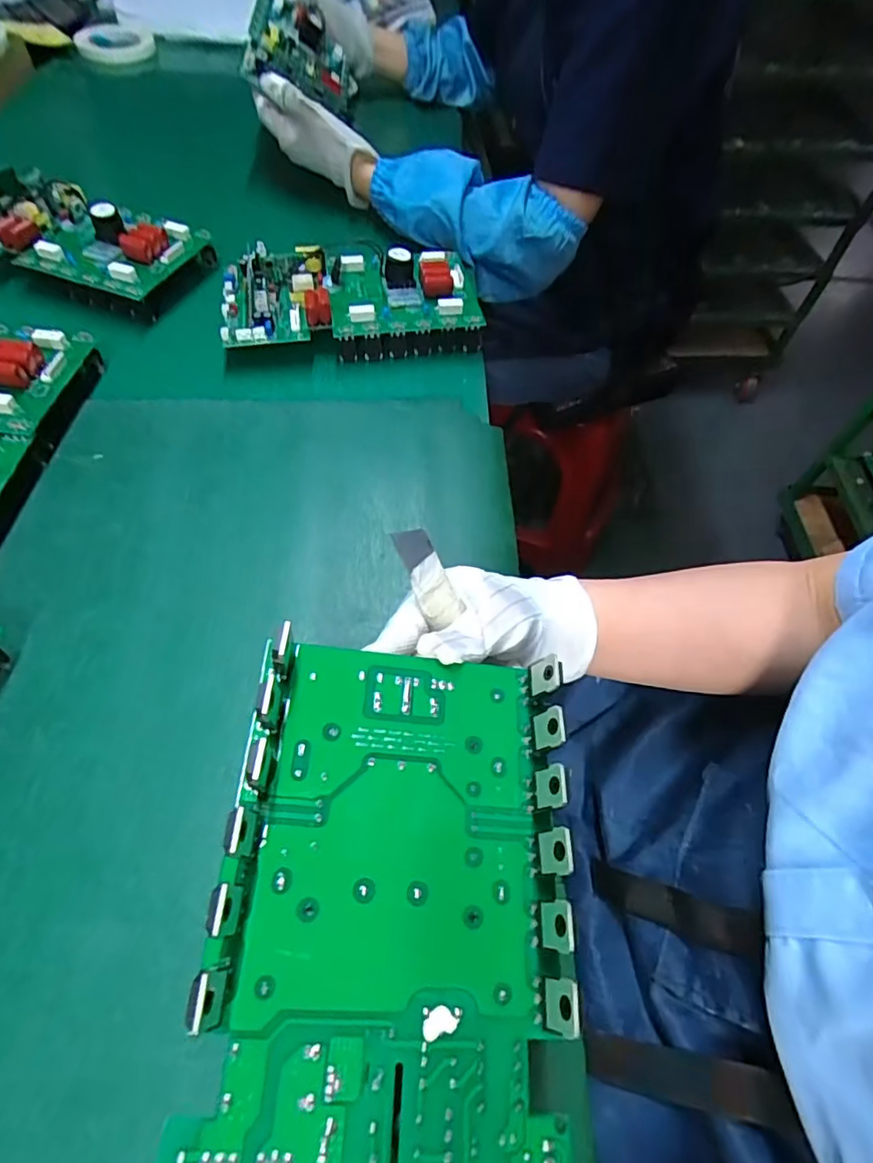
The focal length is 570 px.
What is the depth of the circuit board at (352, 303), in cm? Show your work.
Edge pixels: (220, 301), (481, 308)
Physical span ~ 23.8 cm
Apparent span = sqrt((481 - 220)**2 + (308 - 301)**2) = 261 px
Distance = focal length * physical span / apparent span = 570 * 23.8 / 261 = 52.0 cm
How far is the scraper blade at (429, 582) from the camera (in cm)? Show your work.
Edge pixels: (399, 531), (448, 626)
Physical span ~ 5.1 cm
Apparent span = sqrt((448 - 399)**2 + (626 - 531)**2) = 107 px
Distance = focal length * physical span / apparent span = 570 * 5.1 / 107 = 27.2 cm
